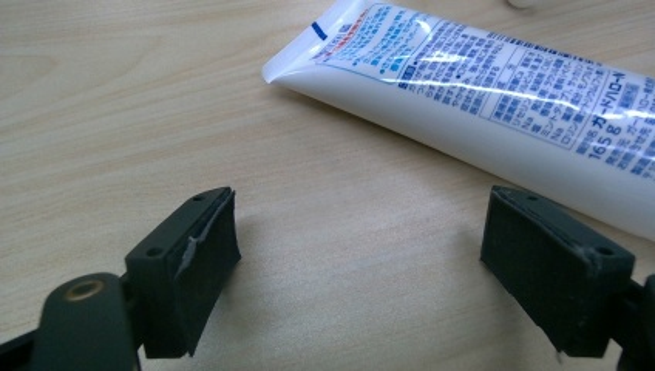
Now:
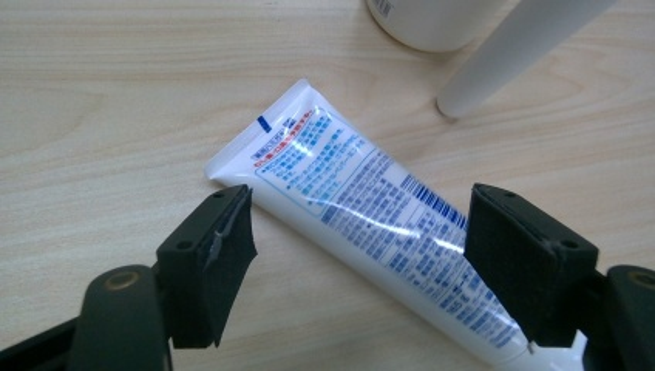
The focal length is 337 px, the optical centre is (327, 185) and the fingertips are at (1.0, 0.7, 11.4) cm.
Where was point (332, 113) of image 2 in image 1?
[391, 4]
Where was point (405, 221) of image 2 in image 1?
[503, 63]
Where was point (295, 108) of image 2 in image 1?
[350, 11]
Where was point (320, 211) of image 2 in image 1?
[395, 76]
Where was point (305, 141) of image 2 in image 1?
[365, 33]
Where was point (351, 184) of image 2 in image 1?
[427, 45]
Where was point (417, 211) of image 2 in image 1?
[516, 52]
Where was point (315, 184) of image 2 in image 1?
[385, 55]
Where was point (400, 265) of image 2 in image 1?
[510, 110]
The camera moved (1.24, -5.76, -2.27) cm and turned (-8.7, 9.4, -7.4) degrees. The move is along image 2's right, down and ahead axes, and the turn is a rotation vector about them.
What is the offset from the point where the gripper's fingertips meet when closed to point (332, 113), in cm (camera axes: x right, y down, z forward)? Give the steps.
Match in image 1: (391, 4)
Lens distortion: small
With the camera's turn undone = (391, 4) rotated by (8.7, -9.4, 7.4) degrees = (366, -55)
Disparity in y = -55 − 113 = -168 px
Pixels from centre = -55 − 185 = -240 px
Depth = (focal length × move down − pixels from centre × move ahead) ÷ disparity = (337 × (-5.76) − (-240) × (-2.27)) ÷ (-168) = (-1941.12 − 544.8) ÷ (-168) = -2485.92 ÷ (-168) = 14.8 cm
Right of the camera = (x − centre x) × depth ÷ focal length = (332 − 327) × 14.8 ÷ 337 = 0.2 cm
Down from the camera = (y − centre y) × depth ÷ focal length = (113 − 185) × 14.8 ÷ 337 = -3.2 cm
From the fingertips = (right, down, depth) − fingertips = (0.2, -3.2, 14.8) − (1.0, 0.7, 11.4) = (-0.8, -3.9, 3.4) cm
Would closing now pinch that exact spot? no
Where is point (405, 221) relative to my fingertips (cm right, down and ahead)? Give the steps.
Match in image 1: (503, 63)
Lens distortion: small
With the camera's turn undone = (503, 63) rotated by (8.7, -9.4, 7.4) degrees = (463, 34)
Disparity in y = 34 − 221 = -187 px
Pixels from centre = 34 − 185 = -151 px
Depth = (focal length × move down − pixels from centre × move ahead) ÷ disparity = (337 × (-5.76) − (-151) × (-2.27)) ÷ (-187) = (-1941.12 − 342.77) ÷ (-187) = -2283.89 ÷ (-187) = 12.2 cm
Right of the camera = (x − centre x) × depth ÷ focal length = (405 − 327) × 12.2 ÷ 337 = 2.8 cm
Down from the camera = (y − centre y) × depth ÷ focal length = (221 − 185) × 12.2 ÷ 337 = 1.3 cm
From the fingertips = (right, down, depth) − fingertips = (2.8, 1.3, 12.2) − (1.0, 0.7, 11.4) = (1.8, 0.6, 0.8) cm
Would closing now pinch that exact spot? maybe
